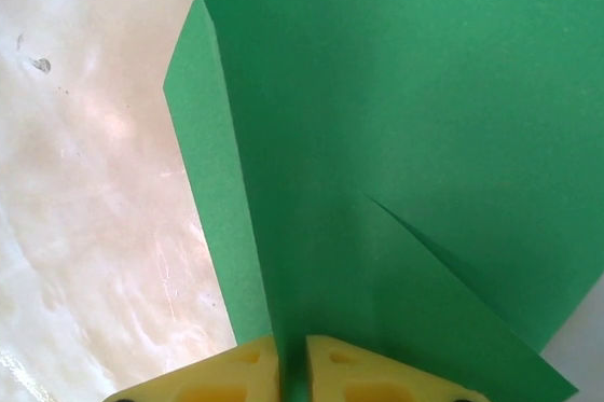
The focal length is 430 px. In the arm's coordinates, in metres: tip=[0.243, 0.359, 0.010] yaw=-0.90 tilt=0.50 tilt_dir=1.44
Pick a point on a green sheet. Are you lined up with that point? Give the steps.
Green sheet: at (345, 274)
Where the gripper would land: (297, 355)
Error right in the picture ≈ 0.012 m
Error up in the picture ≈ 0.020 m
Picture right, in the arm's axes = (cos(yaw), sin(yaw)) = (cos(-0.90), sin(-0.90)) = (0.622, -0.783)
Picture up, in the arm's axes = (-sin(yaw), cos(yaw)) = (0.783, 0.622)
Move = error right × picture right + error up × picture up = 0.012 × (0.622, -0.783) + 0.020 × (0.783, 0.622) = (0.023, 0.003) m
Target = tip + move = (0.243, 0.359) + (0.023, 0.003) = (0.266, 0.362) m
Length of the move = √(0.023² + 0.003²) = 0.023 m
Lined up (within 0.02 m)? 0.023 ≥ 0.02, so no
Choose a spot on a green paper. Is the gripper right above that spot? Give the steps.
Green paper: at (447, 74)
Where the gripper would land: (297, 355)
Error right in the picture ≈ 0.030 m
Error up in the picture ≈ 0.058 m
Picture right, in the arm's axes = (cos(yaw), sin(yaw)) = (cos(-0.90), sin(-0.90)) = (0.622, -0.783)
Picture up, in the arm's axes = (-sin(yaw), cos(yaw)) = (0.783, 0.622)
Move = error right × picture right + error up × picture up = 0.030 × (0.622, -0.783) + 0.058 × (0.783, 0.622) = (0.064, 0.013) m
Target = tip + move = (0.243, 0.359) + (0.064, 0.013) = (0.307, 0.372) m
Length of the move = √(0.064² + 0.013²) = 0.065 m
Lined up (within 0.02 m)? 0.065 ≥ 0.02, so no
